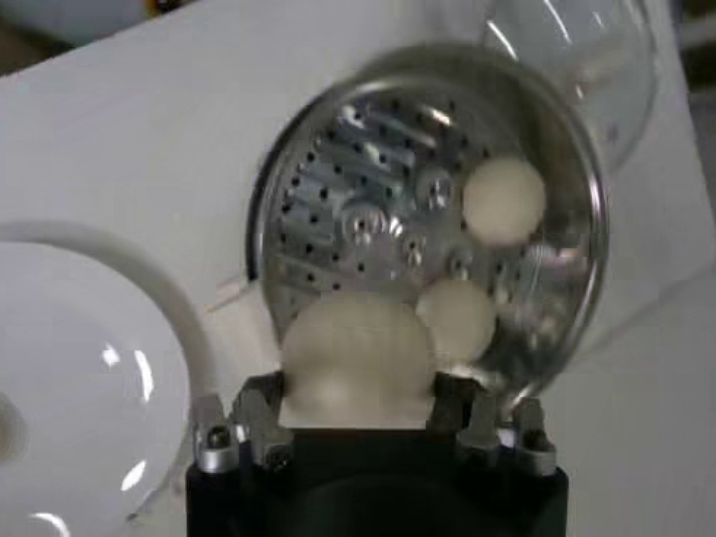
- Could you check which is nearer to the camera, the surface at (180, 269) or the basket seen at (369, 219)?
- the basket seen at (369, 219)
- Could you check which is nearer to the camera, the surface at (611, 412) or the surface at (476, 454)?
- the surface at (476, 454)
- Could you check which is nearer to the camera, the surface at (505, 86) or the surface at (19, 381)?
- the surface at (505, 86)
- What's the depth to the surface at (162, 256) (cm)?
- about 49.0 centimeters
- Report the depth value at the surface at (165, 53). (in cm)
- about 46.8 centimeters
